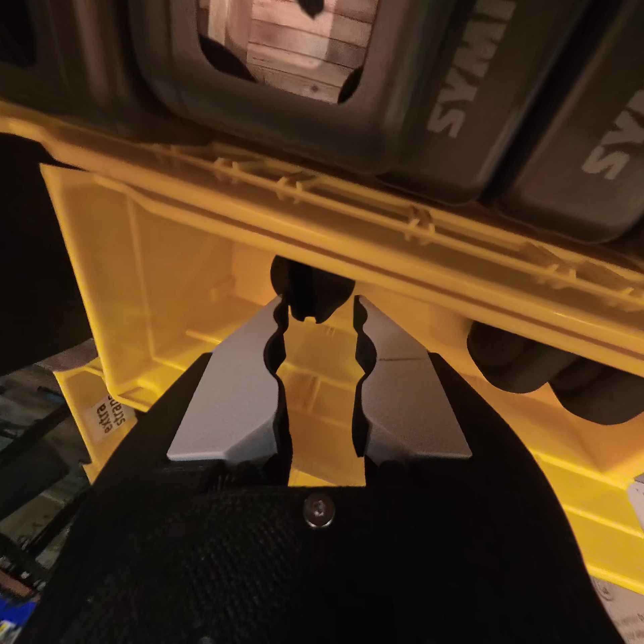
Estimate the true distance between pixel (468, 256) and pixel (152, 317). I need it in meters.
Roughly 0.146 m.
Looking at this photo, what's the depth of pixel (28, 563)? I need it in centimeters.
Roughly 161.6 cm.
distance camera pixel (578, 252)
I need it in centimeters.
Roughly 11.2 cm.
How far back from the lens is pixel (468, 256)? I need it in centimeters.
Roughly 8.6 cm.
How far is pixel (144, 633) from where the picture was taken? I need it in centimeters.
Roughly 3.7 cm.
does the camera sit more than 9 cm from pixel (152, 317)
Yes.
